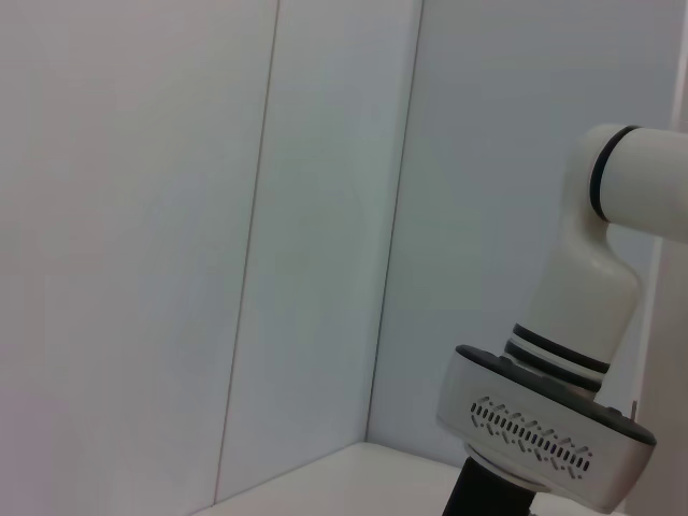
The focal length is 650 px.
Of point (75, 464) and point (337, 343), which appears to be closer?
point (75, 464)

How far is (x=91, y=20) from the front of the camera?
0.512 m

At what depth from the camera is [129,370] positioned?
0.595 metres

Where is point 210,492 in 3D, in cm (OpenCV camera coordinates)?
(-14.2, 26.0, 73.9)

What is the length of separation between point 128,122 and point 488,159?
60.1 centimetres

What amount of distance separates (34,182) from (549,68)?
2.456ft

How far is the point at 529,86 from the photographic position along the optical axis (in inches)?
38.37

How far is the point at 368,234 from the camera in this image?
39.08 inches

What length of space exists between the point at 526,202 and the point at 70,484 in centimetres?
70.7

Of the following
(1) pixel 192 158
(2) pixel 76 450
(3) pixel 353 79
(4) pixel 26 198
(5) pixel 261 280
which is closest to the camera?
(4) pixel 26 198

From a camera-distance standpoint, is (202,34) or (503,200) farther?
(503,200)

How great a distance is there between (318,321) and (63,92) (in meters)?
0.483

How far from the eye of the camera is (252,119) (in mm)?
704

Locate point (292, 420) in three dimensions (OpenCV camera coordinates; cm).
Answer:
(-5.8, 21.3, 87.0)

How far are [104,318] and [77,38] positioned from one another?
0.743 ft

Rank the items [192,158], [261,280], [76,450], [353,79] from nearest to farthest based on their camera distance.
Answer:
[76,450] < [192,158] < [261,280] < [353,79]

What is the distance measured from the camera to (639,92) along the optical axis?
0.909 meters

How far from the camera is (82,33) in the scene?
1.659 ft

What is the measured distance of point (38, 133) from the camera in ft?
1.587

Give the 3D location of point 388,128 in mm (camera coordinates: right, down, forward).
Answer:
(80, -204, 1007)

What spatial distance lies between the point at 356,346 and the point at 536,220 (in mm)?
328

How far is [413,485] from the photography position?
2.988 ft
